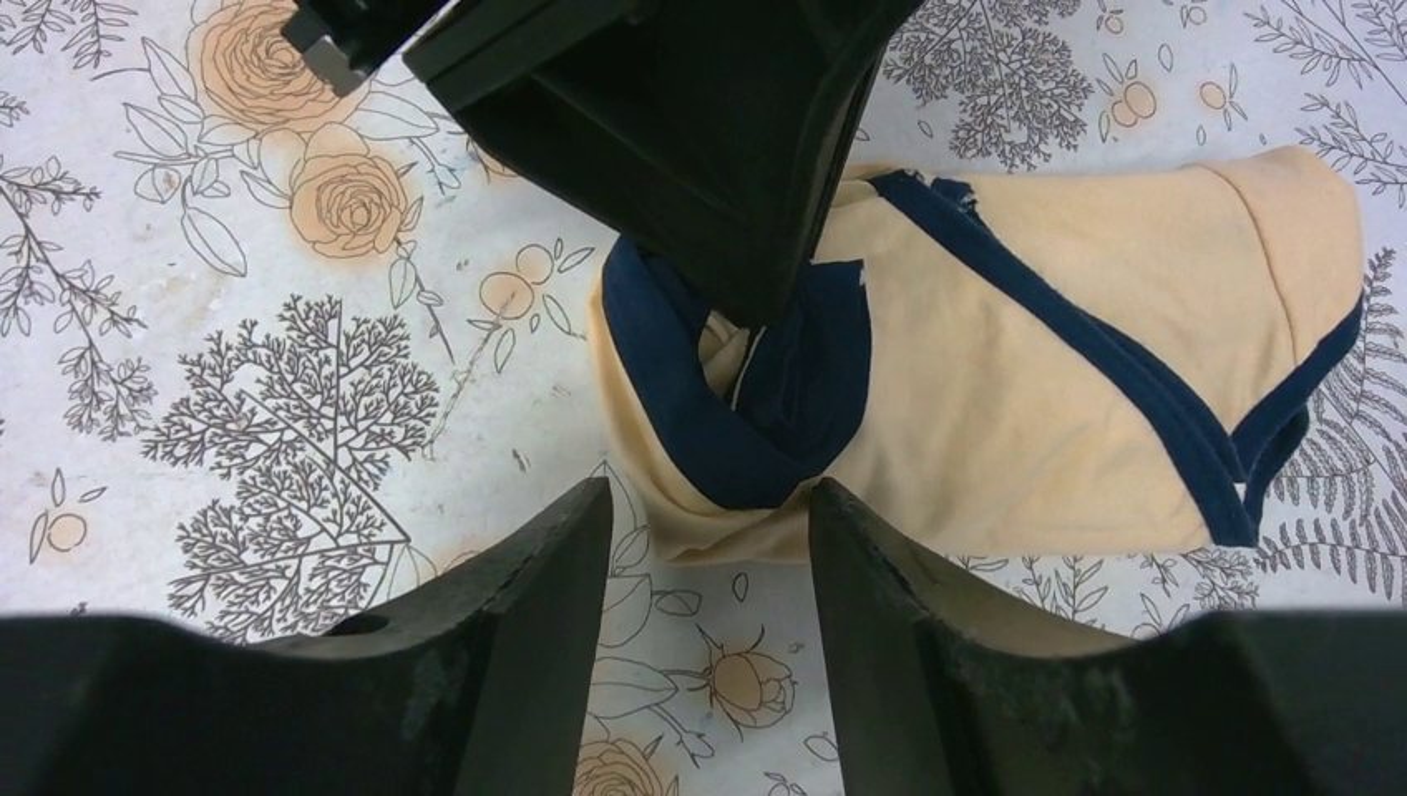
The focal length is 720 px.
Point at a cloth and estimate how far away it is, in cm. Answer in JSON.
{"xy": [1047, 355], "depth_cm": 15.3}
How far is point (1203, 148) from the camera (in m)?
0.20
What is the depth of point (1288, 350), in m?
0.17
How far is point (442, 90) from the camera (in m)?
0.10
